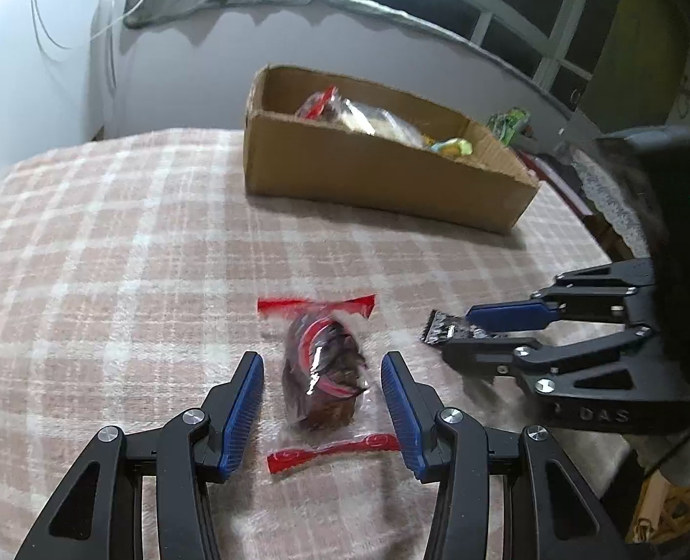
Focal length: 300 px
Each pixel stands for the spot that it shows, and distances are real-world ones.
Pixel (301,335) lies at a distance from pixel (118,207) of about 17cm.
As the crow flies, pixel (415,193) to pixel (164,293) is 18cm.
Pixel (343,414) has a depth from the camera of 11cm.
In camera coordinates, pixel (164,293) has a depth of 14cm.
